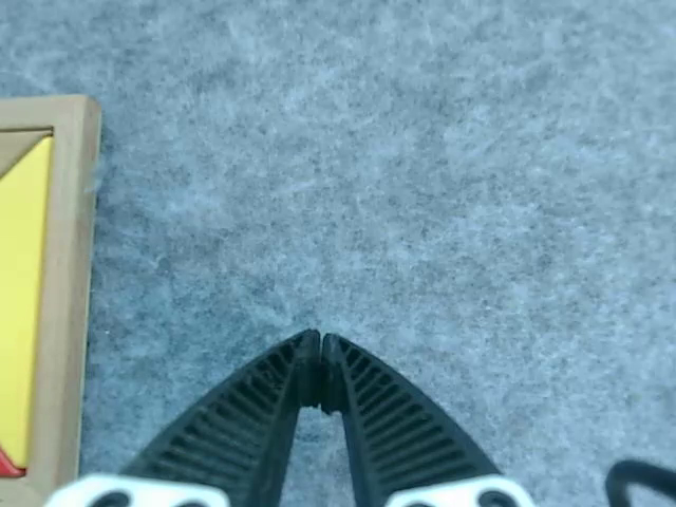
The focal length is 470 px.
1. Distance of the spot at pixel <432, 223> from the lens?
14.1 cm.
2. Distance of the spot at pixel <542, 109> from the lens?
14.3 cm.
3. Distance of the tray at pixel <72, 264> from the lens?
13.9 cm.
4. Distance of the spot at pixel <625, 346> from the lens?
13.1 cm.
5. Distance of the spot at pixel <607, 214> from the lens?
13.7 cm.
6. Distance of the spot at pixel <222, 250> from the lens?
14.4 cm.
